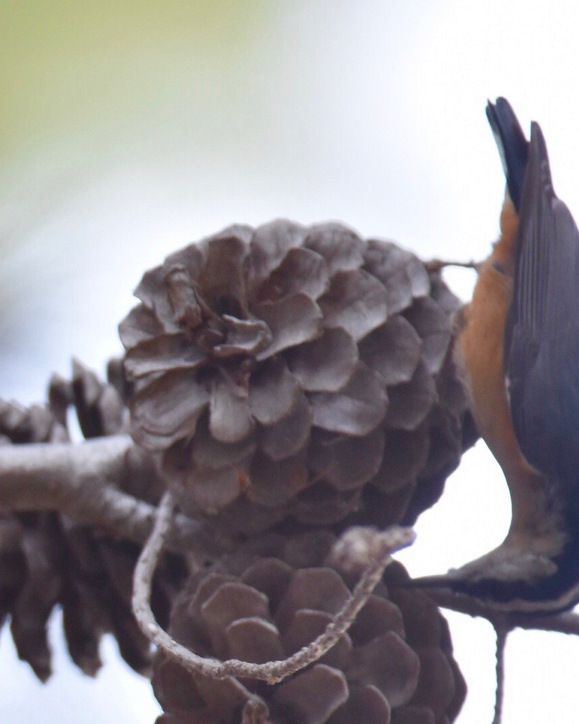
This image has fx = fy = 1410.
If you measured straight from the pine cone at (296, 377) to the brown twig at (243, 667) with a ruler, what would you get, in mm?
67 mm
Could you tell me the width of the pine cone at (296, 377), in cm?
6 cm
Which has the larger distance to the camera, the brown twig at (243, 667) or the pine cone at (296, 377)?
the pine cone
